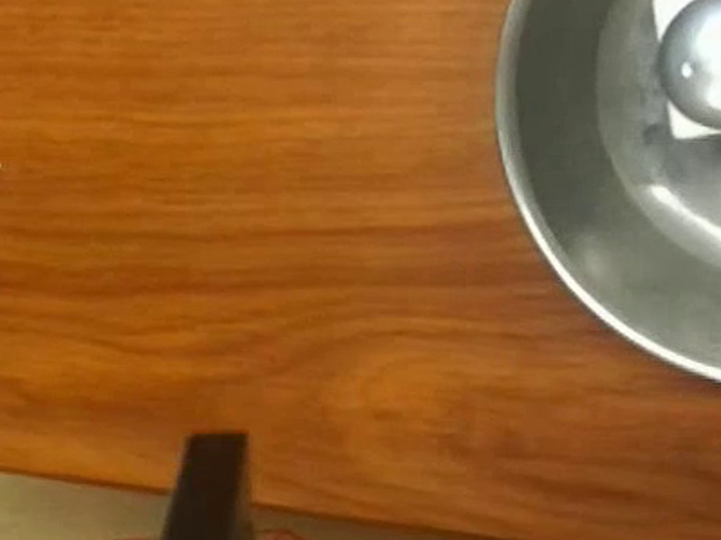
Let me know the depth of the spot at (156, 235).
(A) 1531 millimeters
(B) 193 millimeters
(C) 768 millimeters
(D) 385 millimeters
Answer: D
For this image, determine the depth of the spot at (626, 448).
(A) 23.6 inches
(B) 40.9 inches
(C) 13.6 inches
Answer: C
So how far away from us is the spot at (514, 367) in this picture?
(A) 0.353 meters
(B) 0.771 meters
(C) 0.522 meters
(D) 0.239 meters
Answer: A
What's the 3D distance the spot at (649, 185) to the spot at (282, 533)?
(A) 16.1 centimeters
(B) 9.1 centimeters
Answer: A
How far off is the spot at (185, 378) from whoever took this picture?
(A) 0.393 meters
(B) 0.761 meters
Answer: A
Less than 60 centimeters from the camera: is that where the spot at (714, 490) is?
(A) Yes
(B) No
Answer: A
